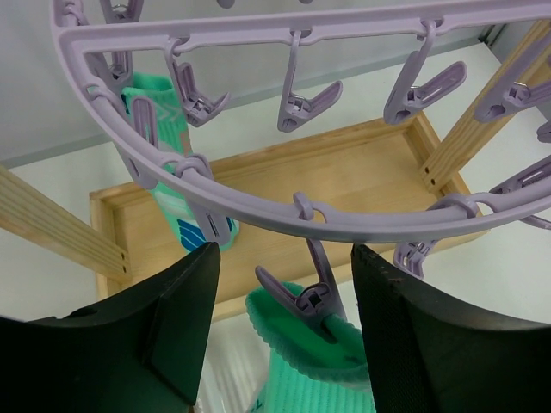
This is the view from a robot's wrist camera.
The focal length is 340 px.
Q1. Tell me the distance from the viewpoint to the surface at <95, 276>. No need to be exact.
A1. 52 centimeters.

Q2. How far away does the surface at <233, 222> sit from the point where this was shot? No need to be exact.
A2. 52 centimeters.

Q3. The surface at <339, 15> — depth? No need to be exact.
A3. 15 centimeters.

Q4. Report the point-to-point distance between the surface at <14, 211> and the surface at <233, 222>. No need to be exact.
A4. 28 centimeters.

